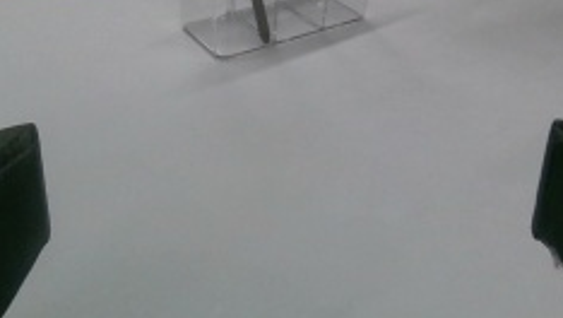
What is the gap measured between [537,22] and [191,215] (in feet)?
1.014

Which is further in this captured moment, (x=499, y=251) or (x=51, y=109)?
(x=51, y=109)

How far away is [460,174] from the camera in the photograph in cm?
26.2

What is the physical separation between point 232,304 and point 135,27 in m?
0.232

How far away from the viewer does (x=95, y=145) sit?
10.28 inches

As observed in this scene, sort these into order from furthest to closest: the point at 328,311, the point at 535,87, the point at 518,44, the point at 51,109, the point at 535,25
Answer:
the point at 535,25 > the point at 518,44 > the point at 535,87 > the point at 51,109 > the point at 328,311

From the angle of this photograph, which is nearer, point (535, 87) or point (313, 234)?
point (313, 234)

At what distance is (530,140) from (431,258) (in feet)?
0.353

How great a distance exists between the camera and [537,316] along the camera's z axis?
0.206 meters

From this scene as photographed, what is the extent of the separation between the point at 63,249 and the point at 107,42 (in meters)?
0.177

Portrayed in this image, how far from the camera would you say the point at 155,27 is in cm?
35.9

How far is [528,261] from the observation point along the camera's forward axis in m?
0.225

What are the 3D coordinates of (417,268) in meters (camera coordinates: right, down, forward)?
(0.054, 0.043, 0.219)

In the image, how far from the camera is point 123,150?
10.21 inches

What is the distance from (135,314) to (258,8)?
0.201 metres

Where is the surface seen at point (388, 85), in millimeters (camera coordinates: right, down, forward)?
(64, -45, 319)

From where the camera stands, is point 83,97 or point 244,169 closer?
point 244,169

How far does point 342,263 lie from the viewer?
21.7 centimetres

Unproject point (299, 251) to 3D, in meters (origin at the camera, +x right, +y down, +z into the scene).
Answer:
(0.007, 0.038, 0.220)

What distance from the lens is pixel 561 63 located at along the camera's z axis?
0.351 metres

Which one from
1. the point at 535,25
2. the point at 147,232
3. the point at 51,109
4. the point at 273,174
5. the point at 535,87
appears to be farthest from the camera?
the point at 535,25

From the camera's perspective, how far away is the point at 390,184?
25.4 cm

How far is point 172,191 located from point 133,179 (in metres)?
0.021
